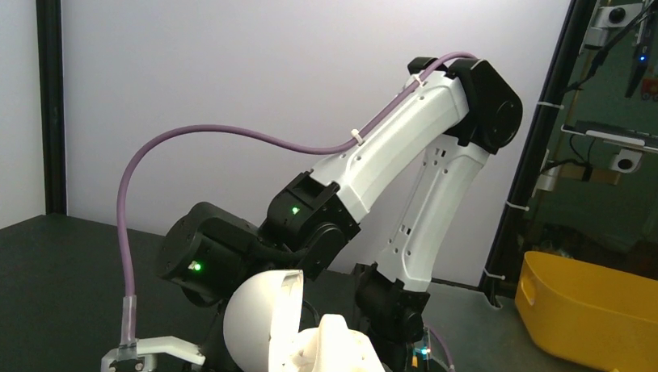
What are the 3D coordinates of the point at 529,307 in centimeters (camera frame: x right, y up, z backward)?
(36.3, -21.9, -62.8)

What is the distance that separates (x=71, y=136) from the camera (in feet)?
2.534

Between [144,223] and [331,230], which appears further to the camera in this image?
[144,223]

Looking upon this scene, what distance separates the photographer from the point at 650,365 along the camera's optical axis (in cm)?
53.1

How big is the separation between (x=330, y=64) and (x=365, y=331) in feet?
1.598

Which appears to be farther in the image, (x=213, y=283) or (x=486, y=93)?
(x=486, y=93)

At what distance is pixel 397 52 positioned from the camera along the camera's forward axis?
26.24 inches

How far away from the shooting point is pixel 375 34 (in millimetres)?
662

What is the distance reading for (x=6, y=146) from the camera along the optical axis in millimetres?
684

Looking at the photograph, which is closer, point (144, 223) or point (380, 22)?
point (380, 22)

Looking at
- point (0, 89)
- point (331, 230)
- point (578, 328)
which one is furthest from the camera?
point (0, 89)

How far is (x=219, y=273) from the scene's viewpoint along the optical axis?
284 millimetres

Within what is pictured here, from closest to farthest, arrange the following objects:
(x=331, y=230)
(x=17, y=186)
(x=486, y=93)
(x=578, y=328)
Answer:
(x=331, y=230) < (x=486, y=93) < (x=578, y=328) < (x=17, y=186)

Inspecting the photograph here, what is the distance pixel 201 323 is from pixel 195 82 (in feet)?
1.535

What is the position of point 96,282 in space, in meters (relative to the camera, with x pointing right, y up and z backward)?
(-0.386, -0.160, -0.576)

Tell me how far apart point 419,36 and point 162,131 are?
21.86 inches

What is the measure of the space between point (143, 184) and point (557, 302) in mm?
833

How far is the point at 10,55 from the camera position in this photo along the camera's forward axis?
2.160ft

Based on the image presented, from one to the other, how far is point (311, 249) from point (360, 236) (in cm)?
47.6

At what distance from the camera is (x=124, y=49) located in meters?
0.714

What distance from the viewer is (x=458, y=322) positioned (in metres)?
0.641

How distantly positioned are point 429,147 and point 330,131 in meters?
0.311

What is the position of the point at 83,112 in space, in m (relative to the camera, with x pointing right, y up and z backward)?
(-0.531, 0.159, -0.756)
